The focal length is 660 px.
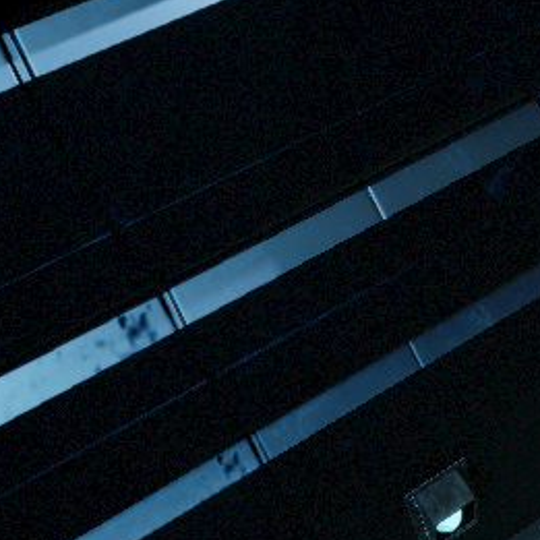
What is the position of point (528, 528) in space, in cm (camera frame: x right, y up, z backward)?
(202, -194, -532)

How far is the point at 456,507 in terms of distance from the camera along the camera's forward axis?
3960mm

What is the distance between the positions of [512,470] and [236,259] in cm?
312

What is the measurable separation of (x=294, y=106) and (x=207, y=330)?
32.4 inches

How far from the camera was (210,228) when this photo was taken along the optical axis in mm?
2004

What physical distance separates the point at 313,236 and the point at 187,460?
1.00 meters

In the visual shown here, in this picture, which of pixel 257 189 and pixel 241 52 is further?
pixel 257 189

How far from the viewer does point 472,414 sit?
3.35 m

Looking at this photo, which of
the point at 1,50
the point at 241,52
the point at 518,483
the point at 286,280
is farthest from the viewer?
the point at 518,483

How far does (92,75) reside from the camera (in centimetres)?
158

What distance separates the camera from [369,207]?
2.25m

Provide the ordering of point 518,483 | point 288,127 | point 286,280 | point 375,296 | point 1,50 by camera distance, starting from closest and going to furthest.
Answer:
point 1,50 → point 288,127 → point 286,280 → point 375,296 → point 518,483

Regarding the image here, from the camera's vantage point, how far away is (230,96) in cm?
174

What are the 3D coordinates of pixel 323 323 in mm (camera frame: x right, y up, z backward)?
(206, -175, -2476)

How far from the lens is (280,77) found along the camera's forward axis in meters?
1.76

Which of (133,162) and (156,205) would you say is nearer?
(133,162)

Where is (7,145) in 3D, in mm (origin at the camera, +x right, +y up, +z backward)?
(-613, 308, -1625)

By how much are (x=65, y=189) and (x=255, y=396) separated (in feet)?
3.81

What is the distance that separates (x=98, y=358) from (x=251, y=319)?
0.49 metres

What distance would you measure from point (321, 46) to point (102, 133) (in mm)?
617

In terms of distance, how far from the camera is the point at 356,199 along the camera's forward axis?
225 cm

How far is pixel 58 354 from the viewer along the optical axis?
220 centimetres

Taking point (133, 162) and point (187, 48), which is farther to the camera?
point (133, 162)
